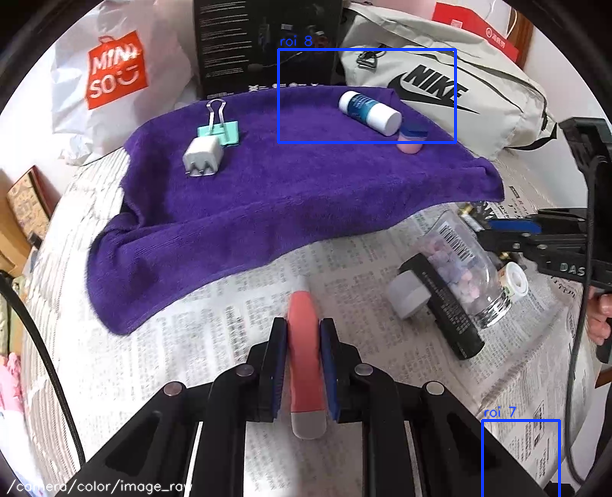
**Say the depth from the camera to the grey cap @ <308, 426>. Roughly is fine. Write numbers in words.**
four inches

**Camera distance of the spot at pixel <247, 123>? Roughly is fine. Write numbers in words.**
nine inches

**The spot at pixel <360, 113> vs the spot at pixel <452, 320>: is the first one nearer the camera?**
no

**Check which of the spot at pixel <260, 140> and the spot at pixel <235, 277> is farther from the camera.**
the spot at pixel <260, 140>

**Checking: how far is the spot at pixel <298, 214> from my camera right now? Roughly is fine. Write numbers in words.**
five inches

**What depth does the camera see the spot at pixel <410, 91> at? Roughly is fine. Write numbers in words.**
ten inches

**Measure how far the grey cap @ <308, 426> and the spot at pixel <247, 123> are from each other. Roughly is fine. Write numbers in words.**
eleven inches

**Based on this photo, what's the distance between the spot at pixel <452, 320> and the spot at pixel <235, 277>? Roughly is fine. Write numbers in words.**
five inches

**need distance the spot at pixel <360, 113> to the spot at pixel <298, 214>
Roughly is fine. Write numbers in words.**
eight inches

